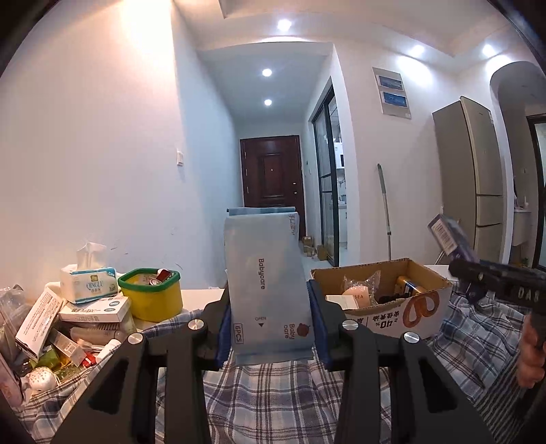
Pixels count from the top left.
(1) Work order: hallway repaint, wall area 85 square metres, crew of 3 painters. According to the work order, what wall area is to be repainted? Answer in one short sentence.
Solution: The wall area to be repainted is 85 square metres.
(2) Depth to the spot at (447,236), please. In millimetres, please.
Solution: roughly 147 millimetres
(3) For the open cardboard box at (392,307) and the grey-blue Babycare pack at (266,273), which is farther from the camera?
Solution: the open cardboard box
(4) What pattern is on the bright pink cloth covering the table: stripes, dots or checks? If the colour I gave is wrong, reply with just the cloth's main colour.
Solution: Grey
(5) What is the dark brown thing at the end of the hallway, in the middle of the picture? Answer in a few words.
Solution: A closed door
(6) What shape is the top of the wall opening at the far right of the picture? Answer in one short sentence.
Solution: The top of the opening is a rounded arch.
